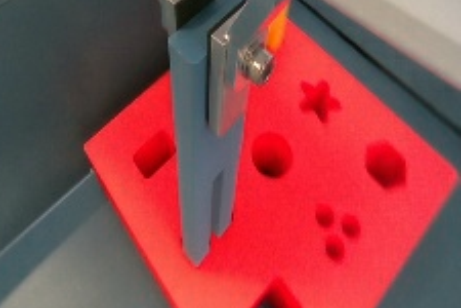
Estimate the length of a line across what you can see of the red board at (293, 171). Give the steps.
Actual span ≈ 22.8 cm
Endpoints: (172, 304), (367, 91)
Apparent span = √((367 - 172)² + (304 - 91)²) = 289 px
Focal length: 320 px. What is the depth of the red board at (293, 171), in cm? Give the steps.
Depth = focal length × actual span / apparent span = 320 × 22.8 / 289 = 25.2 cm
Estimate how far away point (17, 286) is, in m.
0.288
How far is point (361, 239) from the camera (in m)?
0.243
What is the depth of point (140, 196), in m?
0.265
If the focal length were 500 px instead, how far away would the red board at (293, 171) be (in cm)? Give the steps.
Depth = focal length × actual span / apparent span = 500 × 22.8 / 289 = 39.4 cm
